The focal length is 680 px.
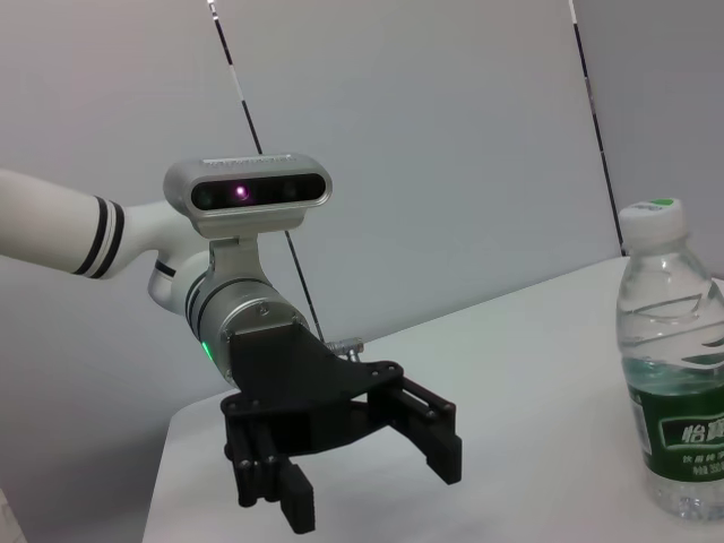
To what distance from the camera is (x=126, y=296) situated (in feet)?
2.56

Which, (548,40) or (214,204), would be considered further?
(548,40)

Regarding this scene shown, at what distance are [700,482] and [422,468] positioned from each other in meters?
0.20

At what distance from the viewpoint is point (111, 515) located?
32.46 inches

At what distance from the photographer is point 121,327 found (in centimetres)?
78.4

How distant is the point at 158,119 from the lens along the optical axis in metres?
0.76

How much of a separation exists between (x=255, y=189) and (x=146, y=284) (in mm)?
486

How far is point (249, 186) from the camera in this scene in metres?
0.34

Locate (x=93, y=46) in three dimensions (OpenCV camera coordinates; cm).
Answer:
(-29.2, -23.9, 73.1)

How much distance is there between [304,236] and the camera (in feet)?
2.67

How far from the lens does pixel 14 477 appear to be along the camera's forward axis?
2.614ft

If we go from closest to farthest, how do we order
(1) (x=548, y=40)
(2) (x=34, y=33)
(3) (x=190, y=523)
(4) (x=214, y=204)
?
(4) (x=214, y=204) → (3) (x=190, y=523) → (2) (x=34, y=33) → (1) (x=548, y=40)

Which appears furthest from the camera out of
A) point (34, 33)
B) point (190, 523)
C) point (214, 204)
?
point (34, 33)

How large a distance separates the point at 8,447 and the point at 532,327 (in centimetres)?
60.4

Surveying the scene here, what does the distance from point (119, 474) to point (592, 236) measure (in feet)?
2.12

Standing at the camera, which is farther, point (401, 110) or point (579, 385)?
point (401, 110)

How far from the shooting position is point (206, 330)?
374mm

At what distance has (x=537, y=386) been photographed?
59.4 centimetres

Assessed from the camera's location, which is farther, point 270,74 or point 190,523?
point 270,74

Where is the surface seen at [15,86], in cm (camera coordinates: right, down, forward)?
(-37.1, -19.5, 72.4)

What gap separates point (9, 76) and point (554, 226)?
0.64 meters

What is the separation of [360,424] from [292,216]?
113 mm

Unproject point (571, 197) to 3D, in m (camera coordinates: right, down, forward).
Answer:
(0.253, -0.095, 0.862)
